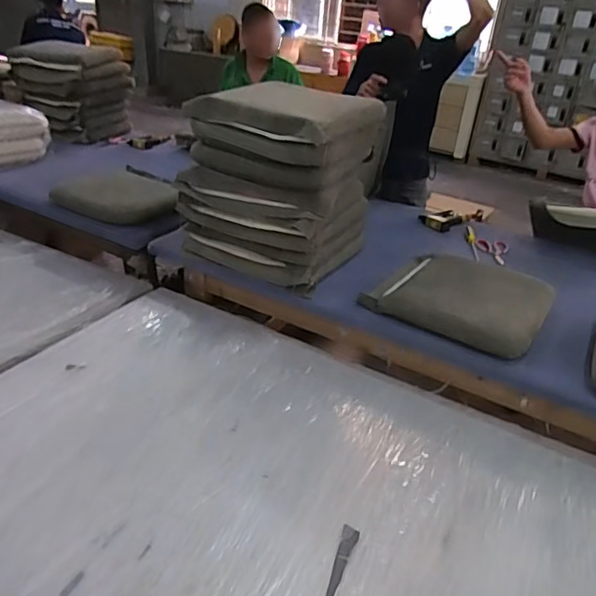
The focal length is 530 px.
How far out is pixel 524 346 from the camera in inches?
51.19

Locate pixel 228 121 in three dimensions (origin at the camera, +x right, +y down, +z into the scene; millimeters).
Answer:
(-188, -478, 1431)

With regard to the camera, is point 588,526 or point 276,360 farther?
point 276,360

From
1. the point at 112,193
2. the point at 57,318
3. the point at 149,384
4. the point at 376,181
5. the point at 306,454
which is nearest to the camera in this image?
the point at 306,454

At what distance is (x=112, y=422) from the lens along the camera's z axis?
1203mm

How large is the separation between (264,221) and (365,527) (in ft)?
2.784

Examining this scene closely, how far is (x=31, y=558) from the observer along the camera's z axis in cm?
91.5

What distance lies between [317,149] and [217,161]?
32.8 cm

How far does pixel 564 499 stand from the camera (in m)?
1.107

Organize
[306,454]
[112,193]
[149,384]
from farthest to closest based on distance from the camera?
[112,193] > [149,384] > [306,454]

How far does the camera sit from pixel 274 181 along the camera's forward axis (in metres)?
1.427

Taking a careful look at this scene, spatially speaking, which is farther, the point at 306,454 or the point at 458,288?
the point at 458,288

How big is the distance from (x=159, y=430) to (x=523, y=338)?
2.935 feet

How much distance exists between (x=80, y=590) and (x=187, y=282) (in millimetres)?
1046

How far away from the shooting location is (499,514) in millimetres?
1064

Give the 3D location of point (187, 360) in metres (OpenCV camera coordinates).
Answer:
(-0.295, 0.167, 1.406)

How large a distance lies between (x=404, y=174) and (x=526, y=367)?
1163mm

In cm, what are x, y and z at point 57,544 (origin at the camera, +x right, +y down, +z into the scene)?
(-42.9, 44.1, 94.4)

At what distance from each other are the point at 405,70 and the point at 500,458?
150.0 centimetres

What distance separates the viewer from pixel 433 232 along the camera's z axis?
6.452 ft

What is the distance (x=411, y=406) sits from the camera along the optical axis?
4.457 feet

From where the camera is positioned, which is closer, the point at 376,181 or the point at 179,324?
the point at 179,324

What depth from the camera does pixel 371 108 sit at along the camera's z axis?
147.2cm
